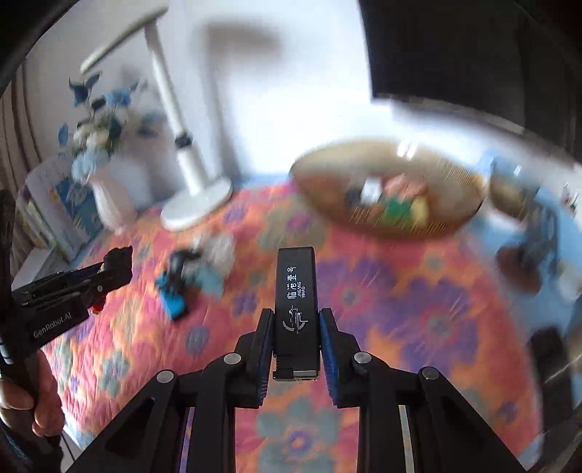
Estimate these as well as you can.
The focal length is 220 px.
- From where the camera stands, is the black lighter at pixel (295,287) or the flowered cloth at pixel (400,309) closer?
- the black lighter
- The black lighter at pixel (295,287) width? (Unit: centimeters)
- approx. 2.3 centimeters
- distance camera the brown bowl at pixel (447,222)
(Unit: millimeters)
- approx. 176 millimeters
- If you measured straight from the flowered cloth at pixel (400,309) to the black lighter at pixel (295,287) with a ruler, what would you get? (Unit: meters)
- approx. 0.128 meters
